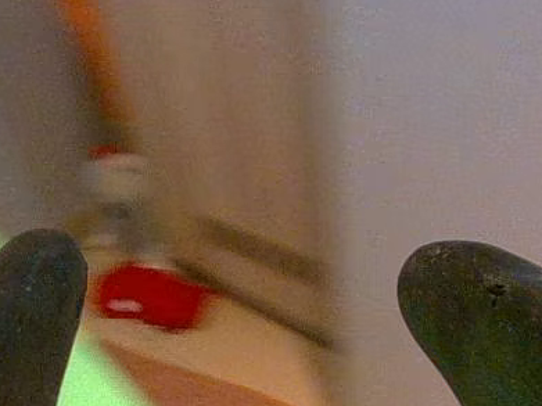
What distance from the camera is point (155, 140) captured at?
0.83 m

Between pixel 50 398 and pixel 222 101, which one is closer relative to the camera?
pixel 50 398

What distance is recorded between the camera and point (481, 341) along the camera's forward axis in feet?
0.28

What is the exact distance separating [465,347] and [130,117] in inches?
31.51

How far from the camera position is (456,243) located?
97 mm

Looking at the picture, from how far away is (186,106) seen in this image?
2.541ft

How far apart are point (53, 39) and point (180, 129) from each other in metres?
0.26

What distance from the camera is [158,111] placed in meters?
0.80

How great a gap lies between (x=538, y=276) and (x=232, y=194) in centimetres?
74.3

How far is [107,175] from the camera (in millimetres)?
966

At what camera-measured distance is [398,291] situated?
0.11 meters

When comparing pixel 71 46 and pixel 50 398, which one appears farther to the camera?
pixel 71 46

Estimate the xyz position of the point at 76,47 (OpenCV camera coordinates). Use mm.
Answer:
(-293, -234, 819)

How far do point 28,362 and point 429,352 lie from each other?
0.07 m

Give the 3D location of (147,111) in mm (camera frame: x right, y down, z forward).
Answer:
(-184, -135, 813)

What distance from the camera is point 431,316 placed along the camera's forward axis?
9.7 cm

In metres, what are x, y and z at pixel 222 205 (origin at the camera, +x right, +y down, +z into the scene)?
(-0.075, 0.004, 0.838)

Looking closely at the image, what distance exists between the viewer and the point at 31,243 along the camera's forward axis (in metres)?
0.09

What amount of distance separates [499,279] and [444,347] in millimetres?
18

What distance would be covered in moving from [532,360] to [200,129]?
0.73m
